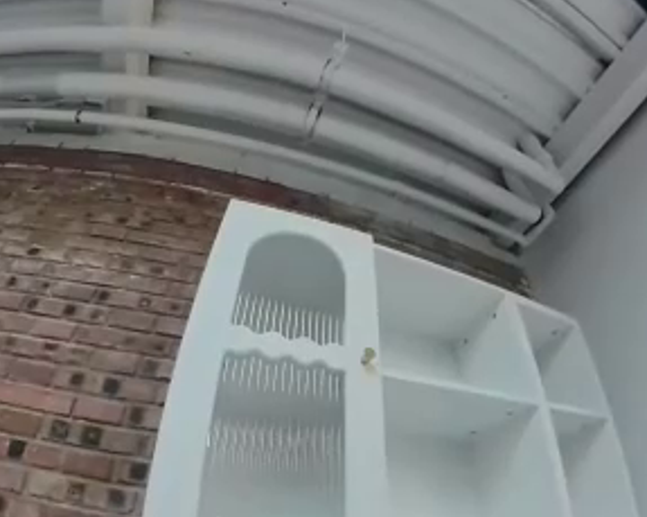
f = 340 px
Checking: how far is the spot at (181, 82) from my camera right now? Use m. 1.148 metres
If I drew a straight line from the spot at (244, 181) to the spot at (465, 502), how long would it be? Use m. 1.301 metres
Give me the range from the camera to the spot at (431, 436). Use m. 0.708 metres
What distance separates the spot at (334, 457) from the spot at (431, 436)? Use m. 0.440 metres
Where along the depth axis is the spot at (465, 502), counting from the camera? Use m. 0.602 metres
